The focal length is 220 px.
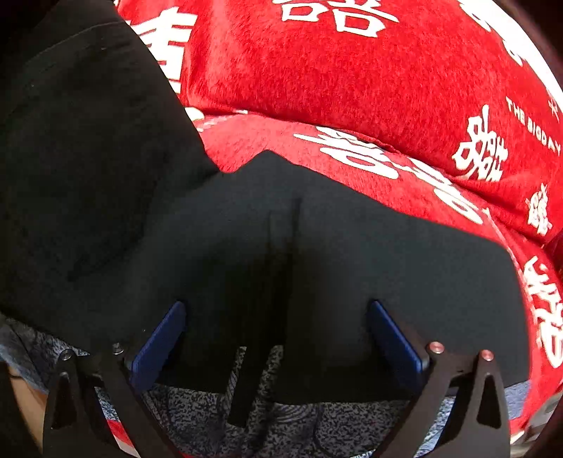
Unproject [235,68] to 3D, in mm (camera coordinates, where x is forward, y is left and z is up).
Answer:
(334, 84, 345)

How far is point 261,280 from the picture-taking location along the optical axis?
0.111 meters

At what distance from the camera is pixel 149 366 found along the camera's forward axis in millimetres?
61

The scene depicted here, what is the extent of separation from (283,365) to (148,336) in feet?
0.195

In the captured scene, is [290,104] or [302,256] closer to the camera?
[302,256]

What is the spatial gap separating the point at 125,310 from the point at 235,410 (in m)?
0.075

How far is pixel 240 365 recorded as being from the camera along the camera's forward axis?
0.086 meters

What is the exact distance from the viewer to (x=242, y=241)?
4.81 inches

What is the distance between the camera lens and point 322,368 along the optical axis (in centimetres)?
8.4

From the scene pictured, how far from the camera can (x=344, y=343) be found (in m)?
0.091

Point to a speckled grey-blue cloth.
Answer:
[282,422]

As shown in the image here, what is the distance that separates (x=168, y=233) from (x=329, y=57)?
39.6 cm

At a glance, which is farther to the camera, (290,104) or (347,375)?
(290,104)

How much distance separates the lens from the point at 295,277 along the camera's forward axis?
11.1 centimetres

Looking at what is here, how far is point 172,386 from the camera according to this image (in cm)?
7.5

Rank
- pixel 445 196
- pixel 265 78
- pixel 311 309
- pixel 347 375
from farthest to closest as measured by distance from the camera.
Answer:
pixel 265 78, pixel 445 196, pixel 311 309, pixel 347 375

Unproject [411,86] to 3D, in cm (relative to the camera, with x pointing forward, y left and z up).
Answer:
(26.7, -25.2, 28.4)

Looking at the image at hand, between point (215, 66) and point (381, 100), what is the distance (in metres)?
0.349
